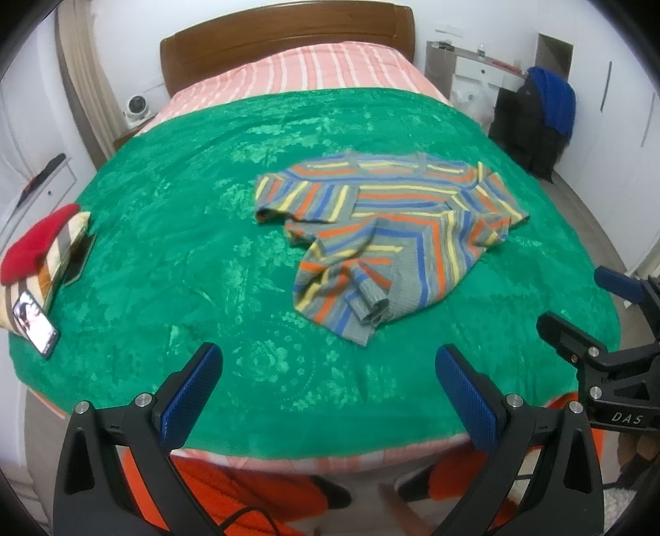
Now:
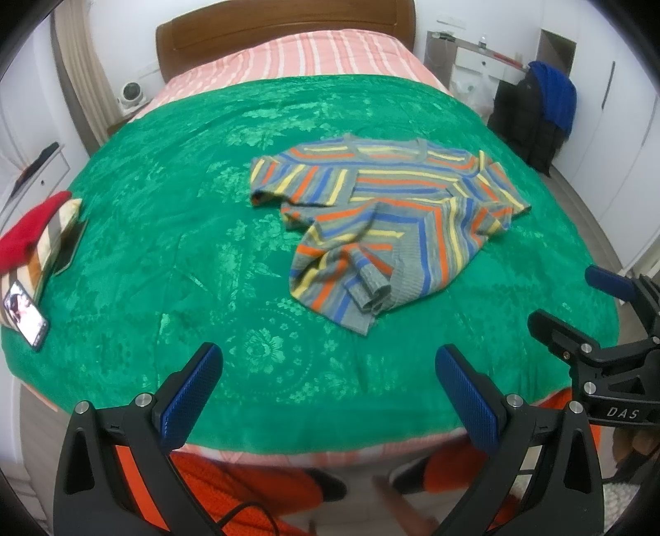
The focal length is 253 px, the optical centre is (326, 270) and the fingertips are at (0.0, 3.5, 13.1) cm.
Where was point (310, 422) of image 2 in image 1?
[313, 429]
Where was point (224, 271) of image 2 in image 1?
[230, 286]
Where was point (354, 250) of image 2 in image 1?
[353, 266]
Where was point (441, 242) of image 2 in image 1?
[438, 255]
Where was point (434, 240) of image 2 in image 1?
[432, 253]
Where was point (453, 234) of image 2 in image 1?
[451, 247]
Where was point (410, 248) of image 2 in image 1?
[408, 262]
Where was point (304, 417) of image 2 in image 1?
[307, 424]
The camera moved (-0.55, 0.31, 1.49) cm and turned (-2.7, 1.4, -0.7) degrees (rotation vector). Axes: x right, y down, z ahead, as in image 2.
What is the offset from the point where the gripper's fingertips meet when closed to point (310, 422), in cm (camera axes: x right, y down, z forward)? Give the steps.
In image 1: (313, 429)
Lens distortion: too large to triangulate
Depth by eye ≈ 21.4 cm
Right of the camera ≈ -1.6 cm
Down from the camera ≈ 14.7 cm
Offset = (right, down, depth) - fingertips = (-1.6, 14.7, 21.4) - (0.0, 3.5, 13.1) = (-1.6, 11.2, 8.3) cm
If I closed now, would that point be between the fingertips? no
